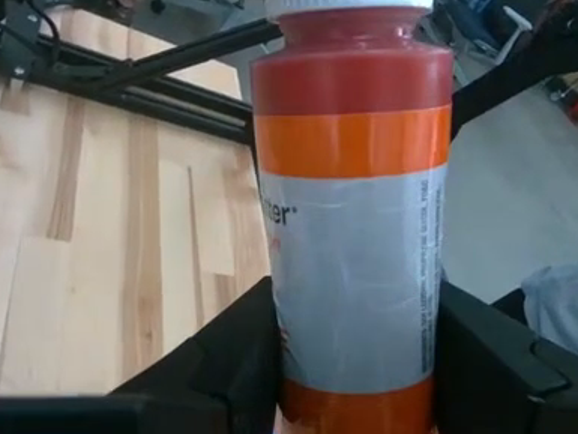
Operator: What gripper opening do I need for the label, in centimeters? A rough figure will do. Just the number.
Robot: 3
